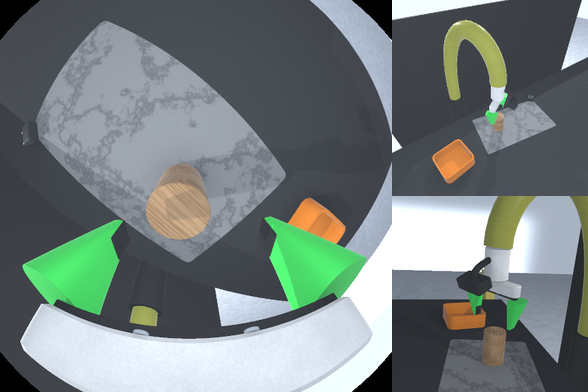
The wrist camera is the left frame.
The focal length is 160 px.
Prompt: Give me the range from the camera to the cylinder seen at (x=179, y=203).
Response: 12.1 cm

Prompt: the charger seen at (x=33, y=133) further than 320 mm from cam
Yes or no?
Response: no

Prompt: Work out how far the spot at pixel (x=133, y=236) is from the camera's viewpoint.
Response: 22.5 cm

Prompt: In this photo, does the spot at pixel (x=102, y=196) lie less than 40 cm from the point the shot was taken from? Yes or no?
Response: yes

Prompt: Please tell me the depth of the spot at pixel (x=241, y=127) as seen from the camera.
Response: 17.2 cm

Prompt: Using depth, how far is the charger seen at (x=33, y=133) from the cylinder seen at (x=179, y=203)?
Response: 26.6 cm

